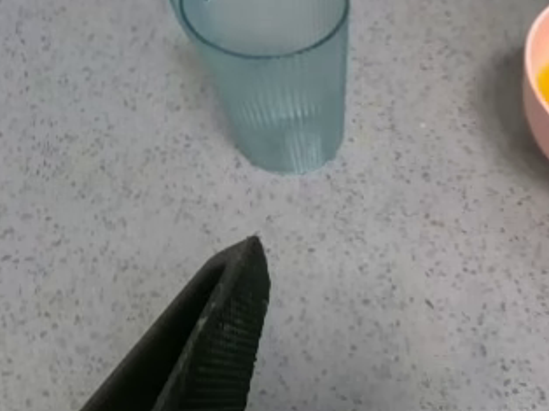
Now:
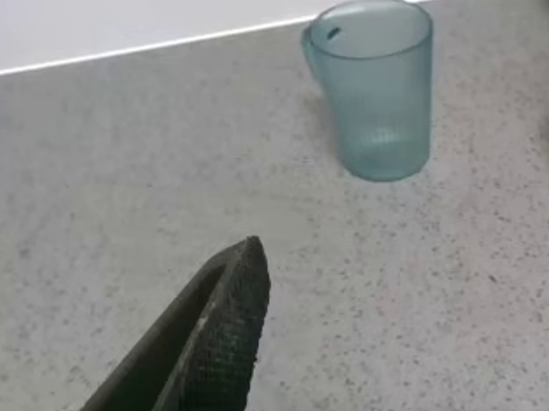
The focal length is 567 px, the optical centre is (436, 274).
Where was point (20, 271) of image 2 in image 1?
out of view
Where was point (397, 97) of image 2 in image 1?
[308, 93]
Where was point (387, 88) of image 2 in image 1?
[295, 86]
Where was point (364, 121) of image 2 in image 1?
[266, 119]
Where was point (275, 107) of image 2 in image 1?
[135, 57]
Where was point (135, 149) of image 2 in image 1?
out of view
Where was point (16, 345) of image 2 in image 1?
out of view
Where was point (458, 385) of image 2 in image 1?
out of view
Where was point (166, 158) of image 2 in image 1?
out of view
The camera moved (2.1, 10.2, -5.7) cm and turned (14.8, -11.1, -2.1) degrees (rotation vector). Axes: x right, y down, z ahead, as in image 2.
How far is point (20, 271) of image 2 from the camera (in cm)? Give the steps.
In image 1: out of view, so can't triangulate
Depth ≈ 39.4 cm
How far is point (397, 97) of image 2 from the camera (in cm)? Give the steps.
In image 1: (308, 93)
Lens distortion: small
Without the rotation = (308, 93) rotated by (-14.8, 11.1, 2.1) degrees = (427, 246)
Parallax in y = 246 − 97 = 149 px
Pixels from centre = 246 − 274 = -28 px
Depth = (focal length × move down − pixels from centre × move ahead) / parallax = (567 × 10.2 − (-28) × (-5.7)) / 149 = (5783.4 − 159.6) / 149 = 5623.8 / 149 = 37.7 cm
